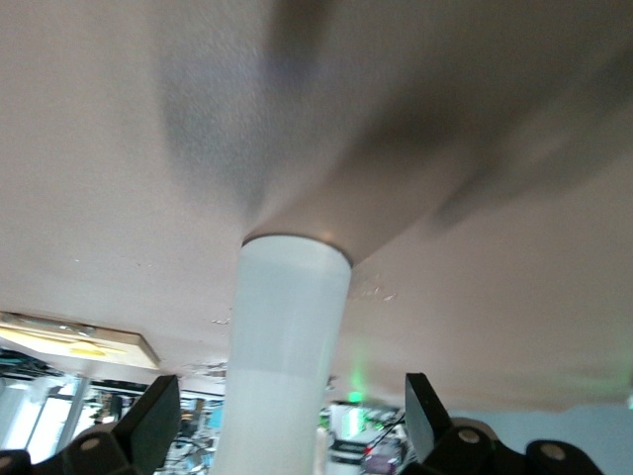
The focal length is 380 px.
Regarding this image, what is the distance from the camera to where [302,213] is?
19.3 centimetres

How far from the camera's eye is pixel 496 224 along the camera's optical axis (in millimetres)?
180

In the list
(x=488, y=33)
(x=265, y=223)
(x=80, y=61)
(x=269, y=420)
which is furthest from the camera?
(x=265, y=223)

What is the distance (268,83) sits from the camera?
121 millimetres

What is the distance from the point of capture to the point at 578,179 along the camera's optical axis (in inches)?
5.70

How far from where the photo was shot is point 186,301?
37.0cm

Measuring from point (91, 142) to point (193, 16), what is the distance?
8.5 cm

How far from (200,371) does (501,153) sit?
0.964m

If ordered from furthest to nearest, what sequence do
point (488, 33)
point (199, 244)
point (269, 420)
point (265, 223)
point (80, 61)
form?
point (199, 244)
point (265, 223)
point (269, 420)
point (80, 61)
point (488, 33)

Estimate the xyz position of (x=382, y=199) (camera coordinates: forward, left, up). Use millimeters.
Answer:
(173, -29, 18)

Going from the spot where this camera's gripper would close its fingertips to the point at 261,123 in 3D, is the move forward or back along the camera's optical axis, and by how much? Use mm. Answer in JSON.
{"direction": "back", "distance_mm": 26}

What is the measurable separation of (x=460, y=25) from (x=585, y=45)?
33mm

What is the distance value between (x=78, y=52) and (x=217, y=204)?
0.089 meters

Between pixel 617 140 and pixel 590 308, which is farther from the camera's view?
pixel 590 308

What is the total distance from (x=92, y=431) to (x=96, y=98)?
11.0 cm

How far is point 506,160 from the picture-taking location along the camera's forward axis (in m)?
0.140

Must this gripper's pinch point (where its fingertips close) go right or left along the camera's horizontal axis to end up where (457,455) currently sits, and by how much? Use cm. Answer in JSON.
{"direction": "right", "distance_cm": 4.6}

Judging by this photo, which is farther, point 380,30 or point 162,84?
point 162,84

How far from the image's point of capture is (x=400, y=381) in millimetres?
716

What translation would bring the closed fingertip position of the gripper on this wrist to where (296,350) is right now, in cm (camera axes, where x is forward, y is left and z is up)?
(3.7, 0.1, 0.1)

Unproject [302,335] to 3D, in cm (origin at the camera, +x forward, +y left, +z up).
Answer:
(20.4, 0.9, -5.2)

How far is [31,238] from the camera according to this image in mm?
267

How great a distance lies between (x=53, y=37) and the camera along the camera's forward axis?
11.4cm

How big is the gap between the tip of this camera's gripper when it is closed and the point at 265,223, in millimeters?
84

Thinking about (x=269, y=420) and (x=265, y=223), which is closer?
(x=269, y=420)

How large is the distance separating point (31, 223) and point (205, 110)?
183 mm

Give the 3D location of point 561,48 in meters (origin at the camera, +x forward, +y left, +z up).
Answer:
(0.099, -0.063, 0.050)
